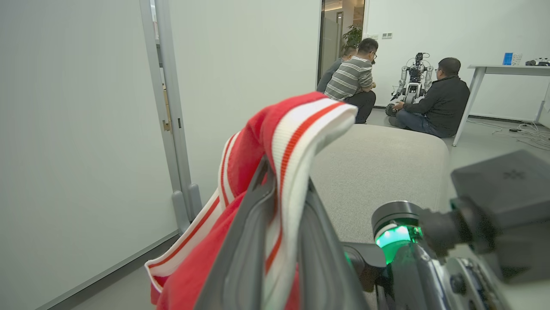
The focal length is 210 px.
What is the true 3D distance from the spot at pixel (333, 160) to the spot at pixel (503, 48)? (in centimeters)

333.3 cm

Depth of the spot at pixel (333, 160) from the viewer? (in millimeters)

709 mm

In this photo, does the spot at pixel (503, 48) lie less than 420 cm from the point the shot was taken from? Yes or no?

yes

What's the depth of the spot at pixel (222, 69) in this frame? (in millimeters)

809 mm

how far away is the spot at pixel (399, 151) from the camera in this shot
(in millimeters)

801 mm

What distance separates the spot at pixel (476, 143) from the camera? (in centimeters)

214.0 cm

